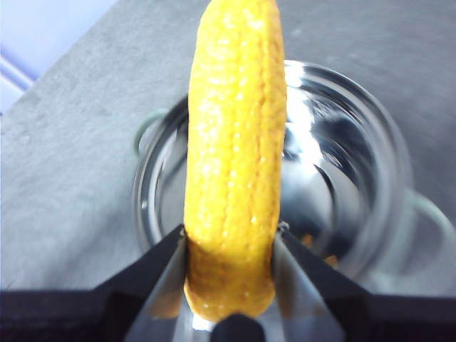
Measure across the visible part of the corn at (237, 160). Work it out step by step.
Actual size ≈ 3.3 cm
Edge pixels: (187, 158), (281, 162)
Apparent size = √((281 - 187)² + (162 - 158)²) = 94 px
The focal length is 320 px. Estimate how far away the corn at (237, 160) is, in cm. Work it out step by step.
Depth = focal length · actual size / apparent size = 320 · 3.3 / 94 = 11.2 cm
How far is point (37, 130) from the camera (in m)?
0.583
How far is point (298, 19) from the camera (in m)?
0.514
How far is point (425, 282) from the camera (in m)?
0.316
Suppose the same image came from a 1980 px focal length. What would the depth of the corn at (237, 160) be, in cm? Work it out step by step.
Depth = focal length · actual size / apparent size = 1980 · 3.3 / 94 = 69.5 cm
